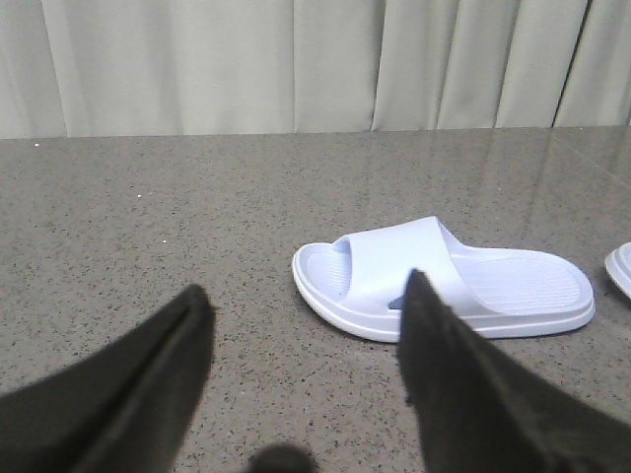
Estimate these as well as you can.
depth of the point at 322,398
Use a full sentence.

Along the camera's viewing axis, the point at 322,398 is 0.314 meters out.

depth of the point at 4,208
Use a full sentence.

Along the camera's viewing axis, the point at 4,208 is 0.514 meters out.

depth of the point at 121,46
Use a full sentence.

Along the camera's viewing axis, the point at 121,46 is 0.626 meters out.

